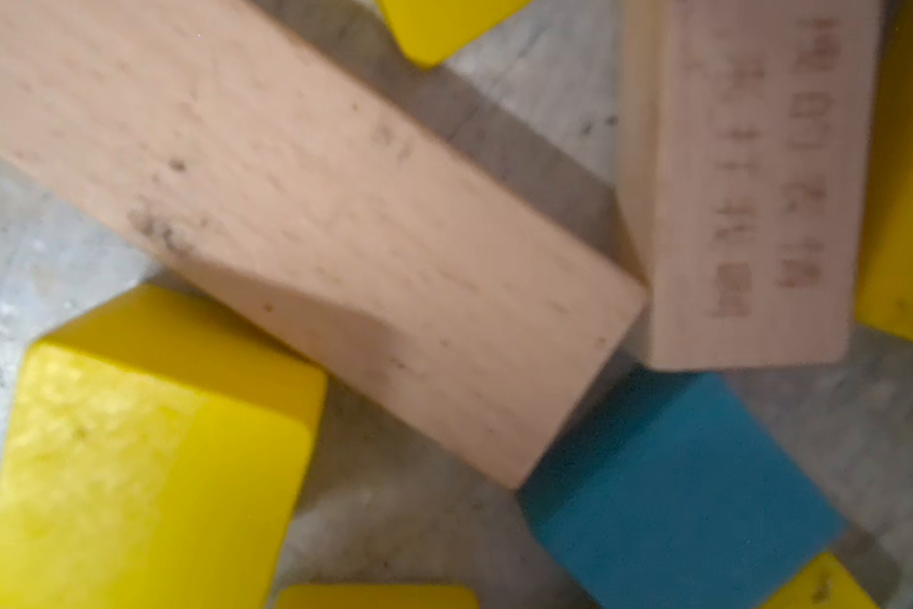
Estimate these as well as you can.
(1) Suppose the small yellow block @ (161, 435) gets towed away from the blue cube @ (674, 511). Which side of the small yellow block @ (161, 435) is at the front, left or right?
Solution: left
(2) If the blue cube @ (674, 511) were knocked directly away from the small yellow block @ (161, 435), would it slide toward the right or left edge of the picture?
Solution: right
